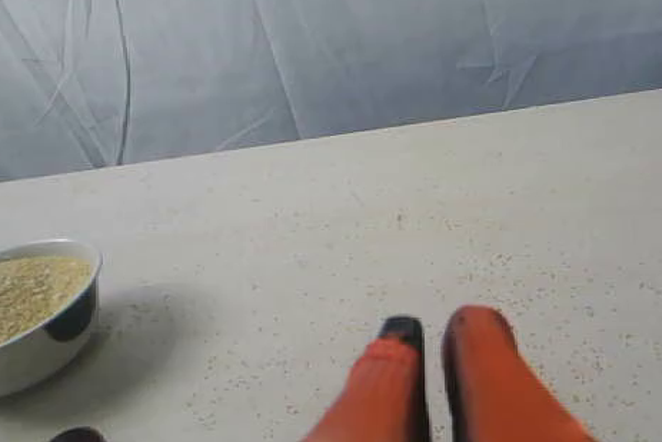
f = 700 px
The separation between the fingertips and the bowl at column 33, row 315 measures 43 centimeters.
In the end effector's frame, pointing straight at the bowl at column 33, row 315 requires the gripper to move down.
